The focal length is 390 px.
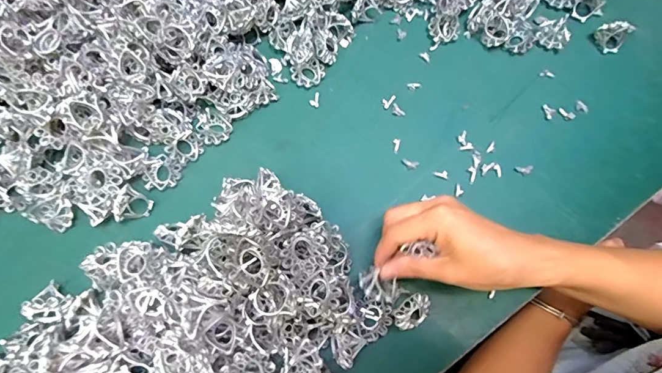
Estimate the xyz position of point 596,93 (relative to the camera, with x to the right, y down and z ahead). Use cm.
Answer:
(27.5, -9.6, 39.5)

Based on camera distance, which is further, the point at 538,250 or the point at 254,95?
the point at 254,95

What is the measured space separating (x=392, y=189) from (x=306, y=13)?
0.210m

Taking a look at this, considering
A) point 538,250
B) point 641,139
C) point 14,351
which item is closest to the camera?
point 538,250

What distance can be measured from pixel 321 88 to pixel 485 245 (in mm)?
230

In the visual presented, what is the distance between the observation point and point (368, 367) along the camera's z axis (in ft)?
1.026

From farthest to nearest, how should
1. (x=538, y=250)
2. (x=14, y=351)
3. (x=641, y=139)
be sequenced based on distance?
(x=641, y=139) > (x=14, y=351) > (x=538, y=250)

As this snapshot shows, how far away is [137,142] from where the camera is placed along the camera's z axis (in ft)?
1.284

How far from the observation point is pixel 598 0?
1.365 feet

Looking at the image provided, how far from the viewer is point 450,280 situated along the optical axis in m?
0.280

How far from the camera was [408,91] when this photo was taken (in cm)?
40.4

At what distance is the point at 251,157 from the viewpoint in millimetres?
386

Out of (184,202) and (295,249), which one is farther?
(184,202)

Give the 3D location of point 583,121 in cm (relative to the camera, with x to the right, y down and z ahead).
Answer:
(25.5, -6.6, 38.5)

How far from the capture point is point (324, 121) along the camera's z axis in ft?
1.289

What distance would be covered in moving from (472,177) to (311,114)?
17.0cm

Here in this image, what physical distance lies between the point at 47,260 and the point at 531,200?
0.444m

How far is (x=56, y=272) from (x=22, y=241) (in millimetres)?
46

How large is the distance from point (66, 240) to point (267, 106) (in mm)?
221

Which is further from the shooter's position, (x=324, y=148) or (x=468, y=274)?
(x=324, y=148)

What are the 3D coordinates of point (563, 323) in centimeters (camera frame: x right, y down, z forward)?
(23.3, 13.7, 37.7)

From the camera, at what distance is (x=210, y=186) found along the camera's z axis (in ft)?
1.246

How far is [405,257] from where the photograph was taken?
11.81 inches
